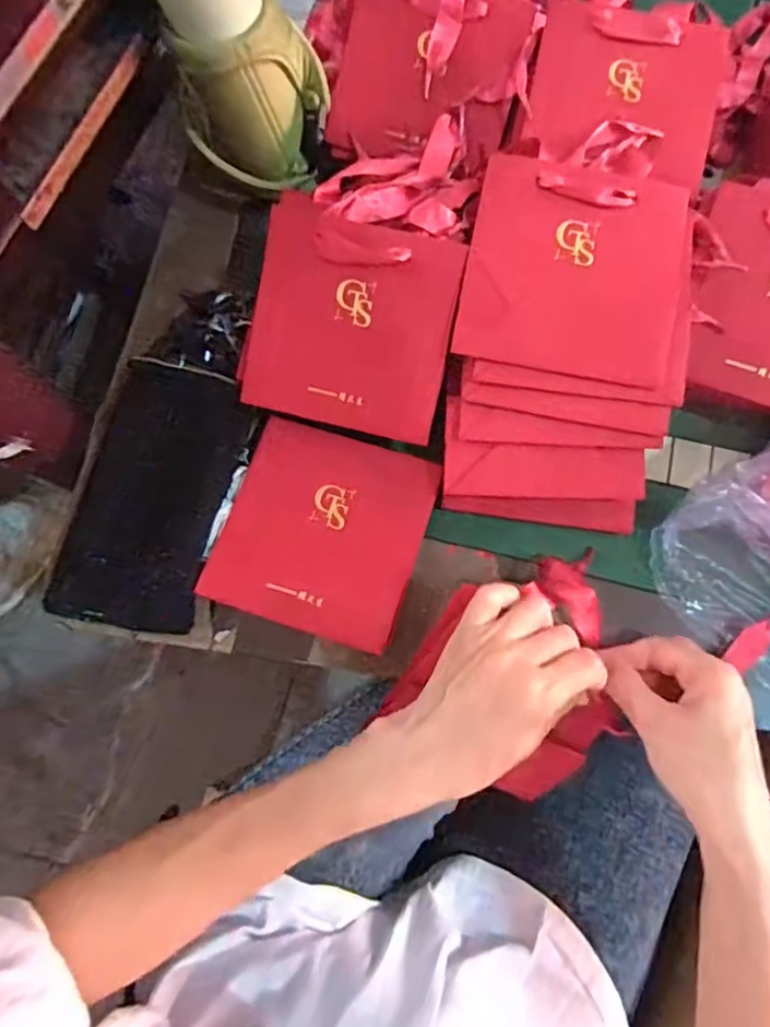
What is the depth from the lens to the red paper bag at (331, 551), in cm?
44.2
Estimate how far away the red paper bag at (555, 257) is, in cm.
41.1
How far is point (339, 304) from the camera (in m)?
0.422
